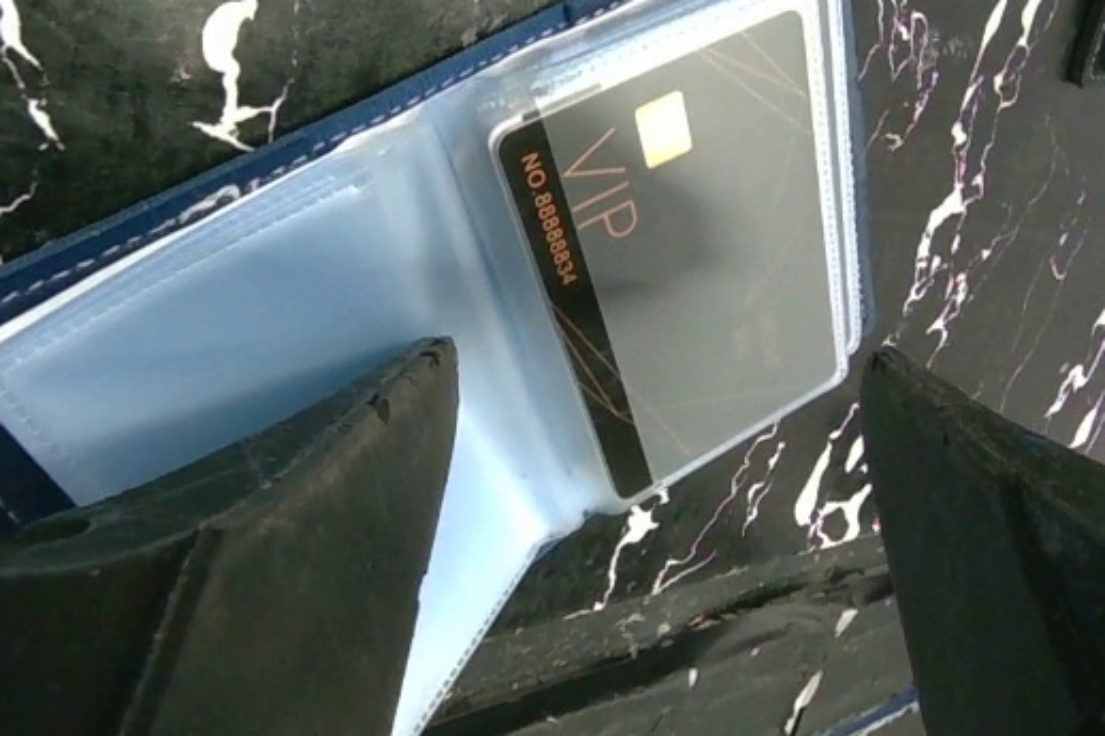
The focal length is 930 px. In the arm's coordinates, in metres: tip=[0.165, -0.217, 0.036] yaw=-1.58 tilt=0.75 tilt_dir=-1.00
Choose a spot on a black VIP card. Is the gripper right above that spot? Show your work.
Black VIP card: pixel (662, 173)
Where the gripper would land: (610, 333)
Error right in the picture ≈ 0.010 m
Error up in the picture ≈ 0.028 m
Picture right, in the arm's axes = (cos(yaw), sin(yaw)) = (cos(-1.58), sin(-1.58)) = (-0.009, -1.000)
Picture up, in the arm's axes = (-sin(yaw), cos(yaw)) = (1.000, -0.009)
Move = error right × picture right + error up × picture up = 0.010 × (-0.009, -1.000) + 0.028 × (1.000, -0.009) = (0.028, -0.010) m
New position = tip + move = (0.165, -0.217) + (0.028, -0.010) = (0.193, -0.227) m
Distance to move = √(0.028² + (-0.010)²) = 0.030 m
Lined up (within 0.02 m)? 0.030 ≥ 0.02, so no
